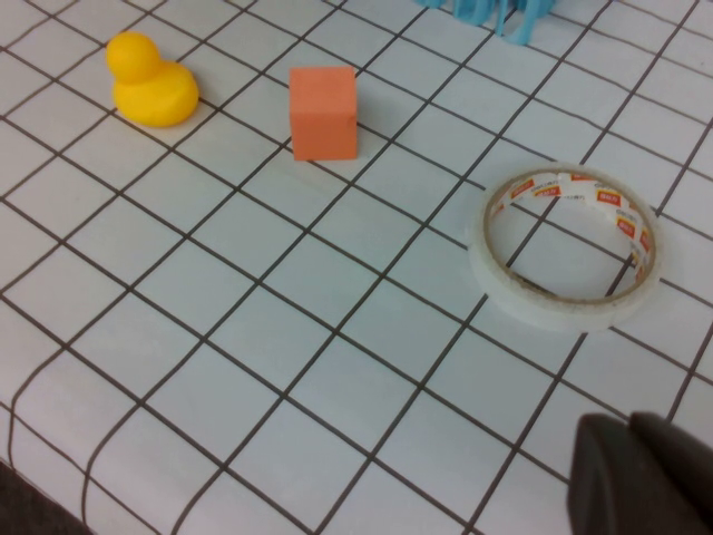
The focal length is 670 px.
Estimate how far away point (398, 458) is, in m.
0.299
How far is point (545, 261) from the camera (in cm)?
35.6
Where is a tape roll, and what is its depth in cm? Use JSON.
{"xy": [593, 188], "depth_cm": 36.5}
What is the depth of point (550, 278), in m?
0.350
